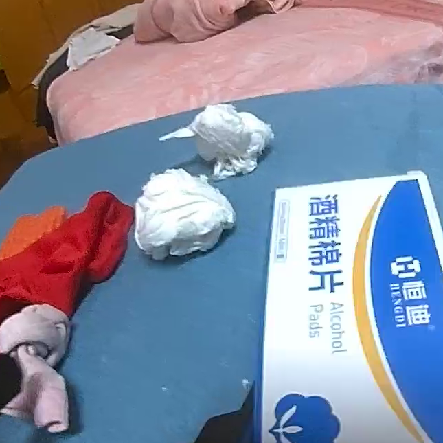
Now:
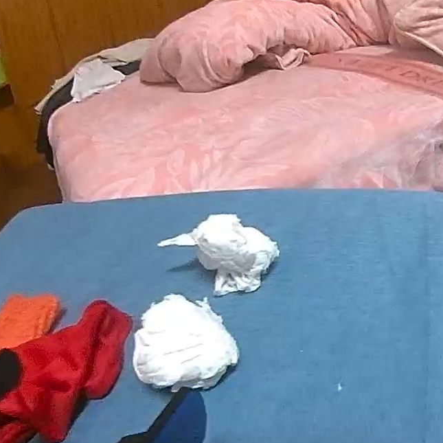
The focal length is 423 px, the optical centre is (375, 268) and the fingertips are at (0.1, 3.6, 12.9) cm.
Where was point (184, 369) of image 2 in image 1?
[181, 226]
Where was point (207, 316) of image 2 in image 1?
[204, 184]
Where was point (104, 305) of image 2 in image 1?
[107, 195]
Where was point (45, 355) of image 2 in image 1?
[50, 246]
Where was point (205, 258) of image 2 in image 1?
[204, 146]
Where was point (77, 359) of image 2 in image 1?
[80, 241]
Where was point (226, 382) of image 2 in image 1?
[224, 245]
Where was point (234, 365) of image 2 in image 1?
[231, 227]
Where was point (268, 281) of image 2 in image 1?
[264, 163]
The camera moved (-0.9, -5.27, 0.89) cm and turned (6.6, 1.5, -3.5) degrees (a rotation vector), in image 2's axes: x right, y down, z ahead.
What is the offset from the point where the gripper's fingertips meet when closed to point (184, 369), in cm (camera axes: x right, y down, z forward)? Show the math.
Match in image 1: (181, 226)
Lens distortion: too large to triangulate
Estimated depth ≈ 18.4 cm
Right of the camera ≈ -9.1 cm
Down from the camera ≈ 4.8 cm
Offset = (right, down, depth) - fingertips = (-9.1, 4.8, 18.4) - (0.1, 3.6, 12.9) = (-9.2, 1.2, 5.5) cm
Would closing now pinch that exact spot? no
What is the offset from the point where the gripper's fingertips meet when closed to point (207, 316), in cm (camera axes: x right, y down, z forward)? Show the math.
Match in image 1: (204, 184)
Lens distortion: too large to triangulate
Estimated depth ≈ 20.9 cm
Right of the camera ≈ -8.8 cm
Down from the camera ≈ 2.5 cm
Offset = (right, down, depth) - fingertips = (-8.8, 2.5, 20.9) - (0.1, 3.6, 12.9) = (-8.9, -1.1, 8.0) cm
Would closing now pinch that exact spot? no
